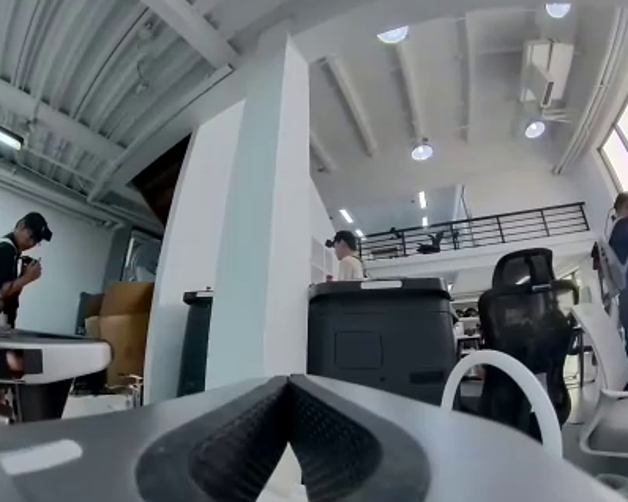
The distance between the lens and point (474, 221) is 5.659 m.
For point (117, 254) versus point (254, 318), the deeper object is point (117, 254).
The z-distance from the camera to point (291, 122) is 0.898 m.
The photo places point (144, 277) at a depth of 1.890 m.
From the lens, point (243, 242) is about 0.695 m away.
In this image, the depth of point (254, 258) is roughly 0.659 m.
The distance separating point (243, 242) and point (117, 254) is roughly 2.038 m.
